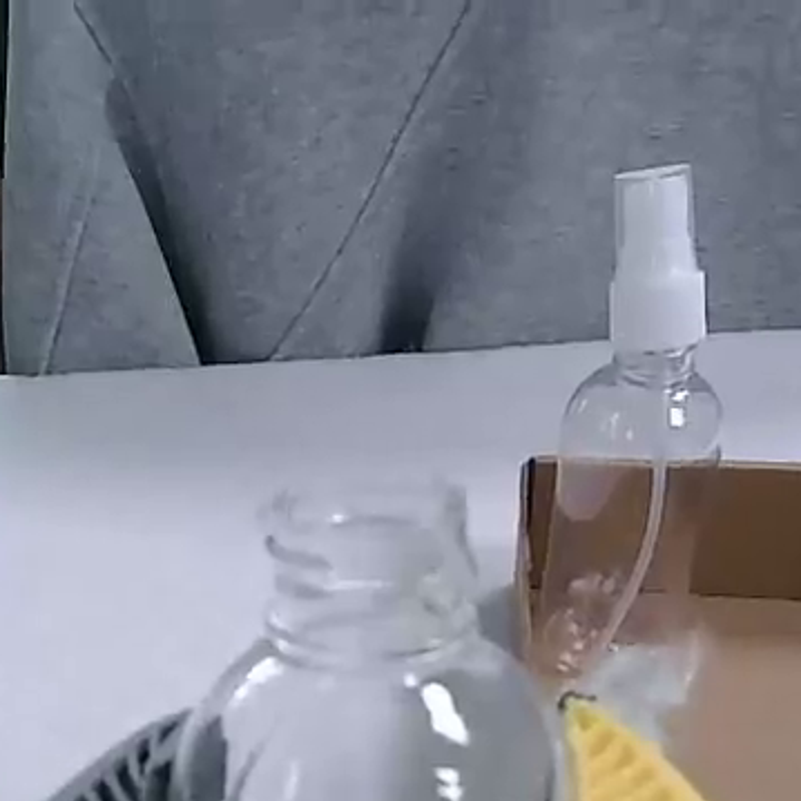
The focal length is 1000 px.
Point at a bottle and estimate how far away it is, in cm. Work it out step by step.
Position in the image: (639, 451)
Edge pixels: (561, 438), (716, 459)
Size in pixels = sqrt((716 - 561)^2 + (459 - 438)^2) = 156 px
Physical size ≈ 4.1 cm
Depth = focal length * physical size / size in pixels = 1000 * 4.1 / 156 = 26.3 cm
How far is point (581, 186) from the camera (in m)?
0.429
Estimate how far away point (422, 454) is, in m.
0.408
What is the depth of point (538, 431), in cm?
42.0
